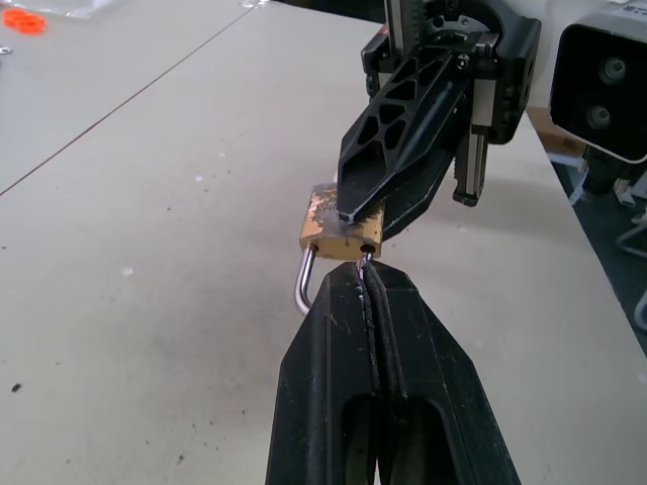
- So how far is the padlock at pixel [340, 230] from the spot at [436, 377], in m? A rough figure will do. Just the number.
= 0.06
- So how far is the spot at [613, 105] from the spot at [205, 338], in m? A rough figure will do. Just the number.
= 0.18
- So how far is the spot at [202, 353] from the spot at [375, 181], in m? A rough figure will do. Just the number.
= 0.12
- So how far is the spot at [179, 378] from the spot at [37, 320], in m? A rough figure will do. Just the number.
= 0.07
- How much farther away does the spot at [37, 320] sit than the spot at [613, 105], in m? A rough figure will do. Just the number.
= 0.05
- The padlock at pixel [340, 230]: less than 0.05 m from camera?
= no
- Depth to the spot at [179, 378], please. I need it in m. A rough figure will do. Just the number.
= 0.17
